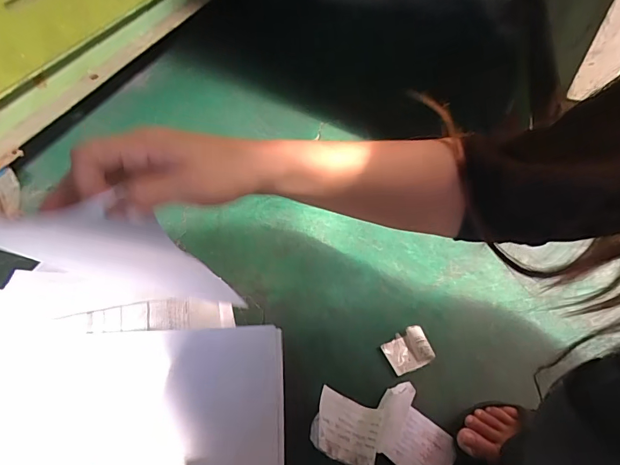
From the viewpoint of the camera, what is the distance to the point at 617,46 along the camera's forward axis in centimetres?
54.1

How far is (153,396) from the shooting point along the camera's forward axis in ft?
1.681

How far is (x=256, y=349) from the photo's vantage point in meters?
0.519

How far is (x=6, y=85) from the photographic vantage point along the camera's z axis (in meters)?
0.602

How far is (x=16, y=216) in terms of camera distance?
2.184 ft

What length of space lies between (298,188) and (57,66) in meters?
0.636

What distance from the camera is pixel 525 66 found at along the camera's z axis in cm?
136.2

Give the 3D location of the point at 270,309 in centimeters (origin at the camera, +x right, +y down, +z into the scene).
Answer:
(-5.8, 11.3, 60.7)

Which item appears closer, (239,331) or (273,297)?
(239,331)

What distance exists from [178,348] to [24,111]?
0.498 m

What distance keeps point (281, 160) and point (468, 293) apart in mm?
476

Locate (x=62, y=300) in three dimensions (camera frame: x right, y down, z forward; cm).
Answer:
(-35.9, 9.9, 59.7)

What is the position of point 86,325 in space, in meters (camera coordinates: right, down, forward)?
(-0.317, 0.132, 0.585)

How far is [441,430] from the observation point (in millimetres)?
508

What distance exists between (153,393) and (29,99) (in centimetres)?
53.3

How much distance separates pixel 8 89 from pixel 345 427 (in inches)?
26.37

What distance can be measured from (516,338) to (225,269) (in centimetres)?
43.4

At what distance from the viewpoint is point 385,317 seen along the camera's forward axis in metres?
0.609

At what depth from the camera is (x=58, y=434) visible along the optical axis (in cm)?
49.8

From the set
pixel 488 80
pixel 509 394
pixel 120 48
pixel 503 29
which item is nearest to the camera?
pixel 509 394

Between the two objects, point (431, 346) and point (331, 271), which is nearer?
point (431, 346)

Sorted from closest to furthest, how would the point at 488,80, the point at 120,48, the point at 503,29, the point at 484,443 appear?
the point at 484,443 → the point at 120,48 → the point at 503,29 → the point at 488,80

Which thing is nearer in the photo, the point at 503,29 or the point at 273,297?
the point at 273,297
